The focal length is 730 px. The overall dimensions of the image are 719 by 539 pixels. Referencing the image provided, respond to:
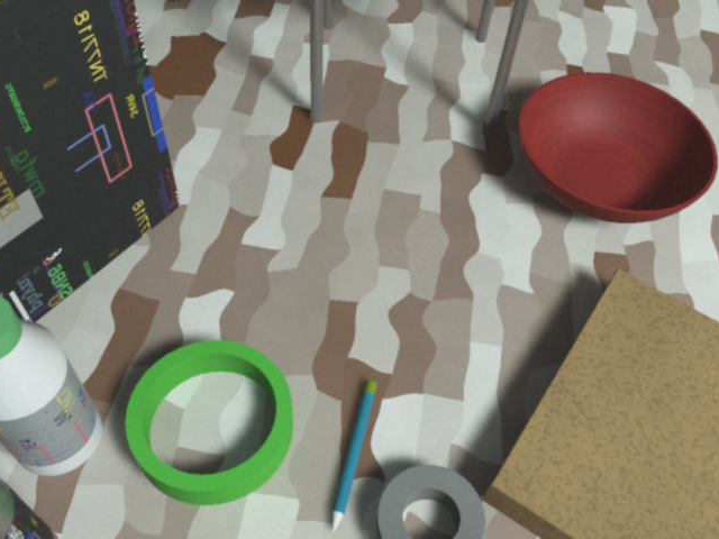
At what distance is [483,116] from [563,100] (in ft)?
0.221

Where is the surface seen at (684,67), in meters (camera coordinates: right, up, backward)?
(0.306, 0.190, -0.674)

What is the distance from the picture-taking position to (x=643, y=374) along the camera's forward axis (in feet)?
1.469

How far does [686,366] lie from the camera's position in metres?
0.453

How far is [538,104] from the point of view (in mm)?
580

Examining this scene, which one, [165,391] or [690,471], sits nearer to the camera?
[690,471]

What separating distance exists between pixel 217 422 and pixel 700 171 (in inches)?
15.72

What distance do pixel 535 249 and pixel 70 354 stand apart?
32.9 centimetres

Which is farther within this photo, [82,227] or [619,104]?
[619,104]

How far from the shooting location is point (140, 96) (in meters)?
0.448

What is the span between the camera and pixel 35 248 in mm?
444

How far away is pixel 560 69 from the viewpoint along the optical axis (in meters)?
0.663

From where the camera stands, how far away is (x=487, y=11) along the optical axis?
0.652 meters

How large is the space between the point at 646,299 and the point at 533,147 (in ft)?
0.520

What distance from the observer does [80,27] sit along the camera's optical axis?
1.262 feet

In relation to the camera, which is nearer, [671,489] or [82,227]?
[671,489]

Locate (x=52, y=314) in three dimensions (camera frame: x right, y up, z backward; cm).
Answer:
(-20.1, -3.0, -48.5)
